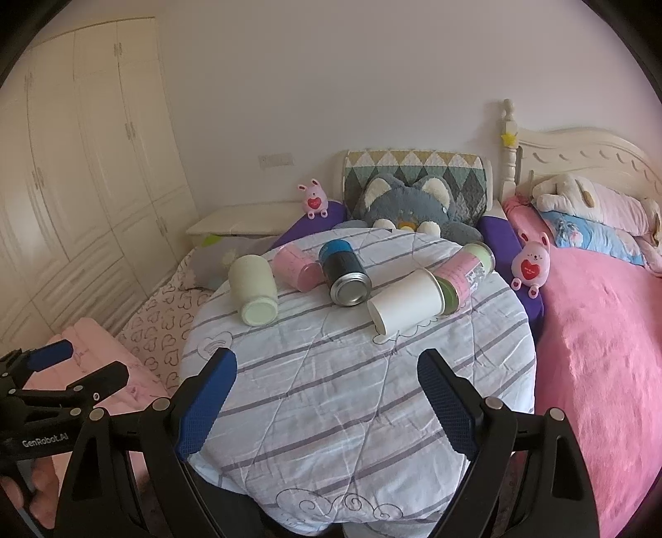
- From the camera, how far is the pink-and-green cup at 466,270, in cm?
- 32.2 centimetres.
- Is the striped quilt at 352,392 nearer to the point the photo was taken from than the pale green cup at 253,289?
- Yep
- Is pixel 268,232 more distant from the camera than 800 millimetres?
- Yep
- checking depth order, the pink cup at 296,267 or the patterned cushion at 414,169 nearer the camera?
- The pink cup, it seems.
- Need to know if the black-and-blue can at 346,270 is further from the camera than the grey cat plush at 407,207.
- Nope
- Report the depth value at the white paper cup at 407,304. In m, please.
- Estimated at 0.308 metres.
